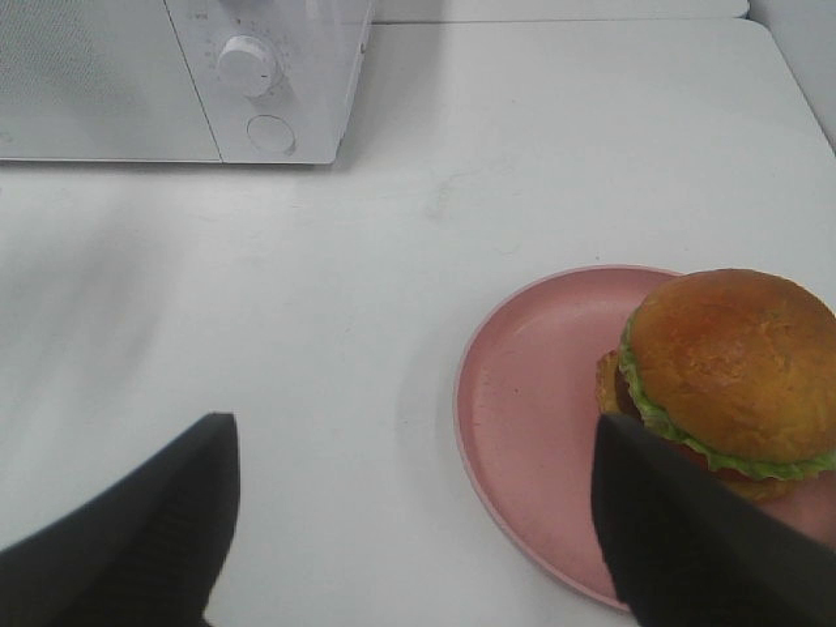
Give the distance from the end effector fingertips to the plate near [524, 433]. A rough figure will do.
Close to 11 inches.
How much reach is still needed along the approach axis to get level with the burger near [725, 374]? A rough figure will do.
It's 6 inches.
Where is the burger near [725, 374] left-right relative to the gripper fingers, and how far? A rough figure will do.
Roughly 5 inches to the right.
